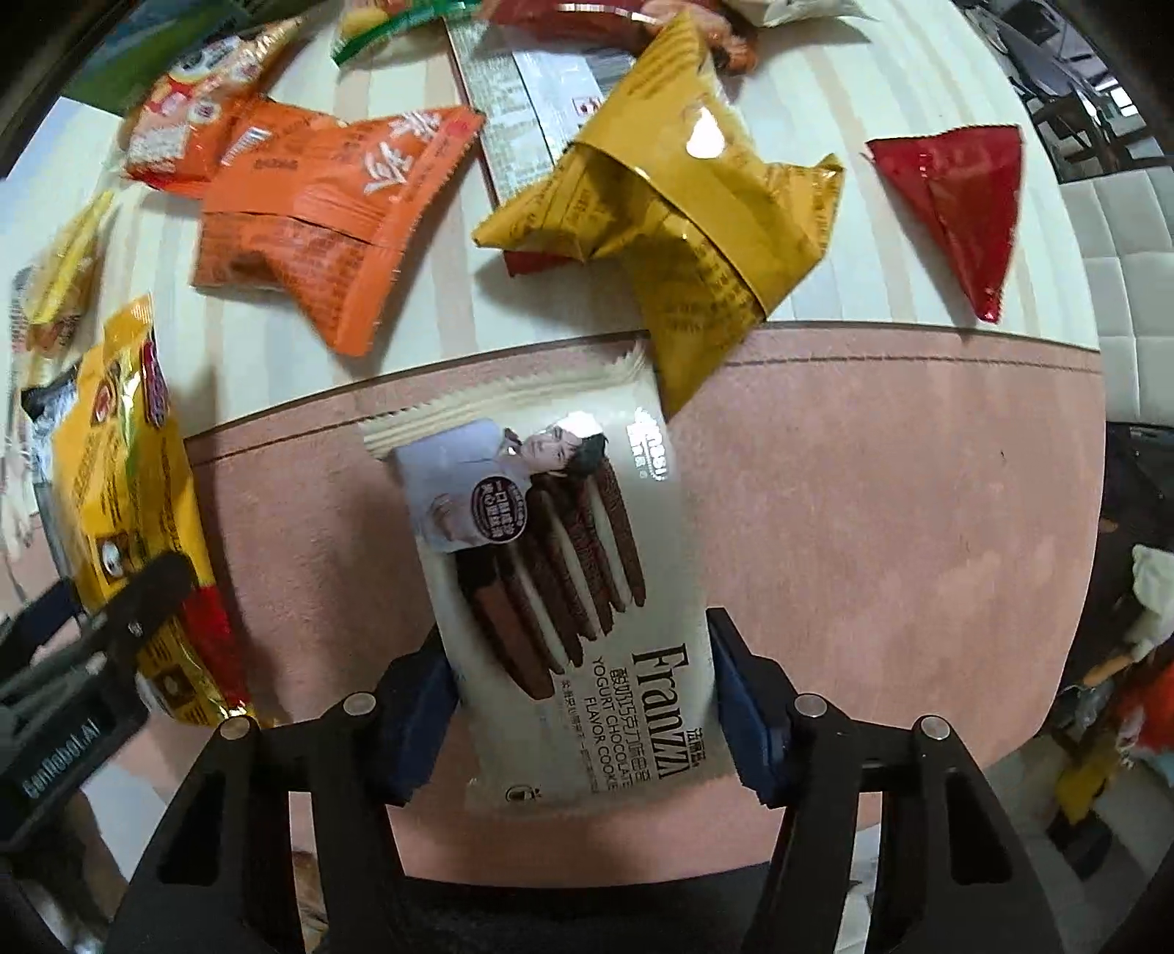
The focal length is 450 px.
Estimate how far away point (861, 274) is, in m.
0.09
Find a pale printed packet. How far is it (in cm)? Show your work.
Location: (572, 627)
Endpoints: (438, 625), (695, 559)
Size in pixels = sqrt((695 - 438)**2 + (625 - 559)**2) = 265 px
True size ~ 5.2 cm
Depth = focal length * true size / size in pixels = 450 * 5.2 / 265 = 8.8 cm
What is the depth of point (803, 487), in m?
0.10
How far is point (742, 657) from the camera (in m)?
0.09
